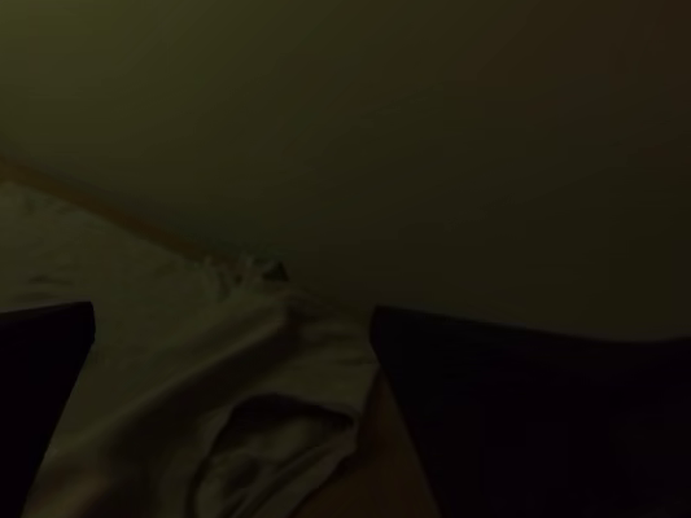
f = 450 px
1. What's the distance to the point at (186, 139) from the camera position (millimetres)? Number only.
634
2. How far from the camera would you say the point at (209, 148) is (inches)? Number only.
24.6
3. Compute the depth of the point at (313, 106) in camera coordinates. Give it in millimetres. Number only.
572
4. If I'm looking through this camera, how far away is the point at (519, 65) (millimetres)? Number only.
491
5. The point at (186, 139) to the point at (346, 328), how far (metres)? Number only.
0.386
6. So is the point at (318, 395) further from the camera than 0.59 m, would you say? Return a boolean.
False
